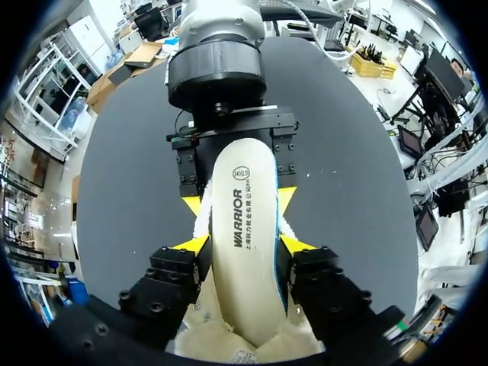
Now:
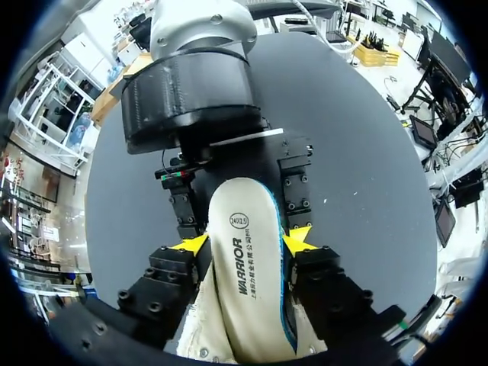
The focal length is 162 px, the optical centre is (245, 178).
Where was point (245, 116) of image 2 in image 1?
[256, 84]
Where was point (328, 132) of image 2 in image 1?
[313, 122]
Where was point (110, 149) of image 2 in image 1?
[111, 126]
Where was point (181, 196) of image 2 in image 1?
[187, 156]
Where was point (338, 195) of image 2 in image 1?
[319, 173]
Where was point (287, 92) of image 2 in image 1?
[282, 88]
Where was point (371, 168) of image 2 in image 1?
[350, 155]
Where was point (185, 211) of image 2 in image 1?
[189, 170]
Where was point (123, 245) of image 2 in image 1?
[116, 215]
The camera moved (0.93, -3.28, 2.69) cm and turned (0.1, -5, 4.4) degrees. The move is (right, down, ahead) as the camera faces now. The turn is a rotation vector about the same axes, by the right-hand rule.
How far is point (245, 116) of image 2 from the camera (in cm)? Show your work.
Match in image 1: (256, 84)
Lens distortion: too large to triangulate
Depth by eye ≈ 5.4 cm
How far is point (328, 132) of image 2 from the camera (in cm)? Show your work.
Match in image 1: (313, 122)
Lens distortion: too large to triangulate
Depth by eye ≈ 18.0 cm
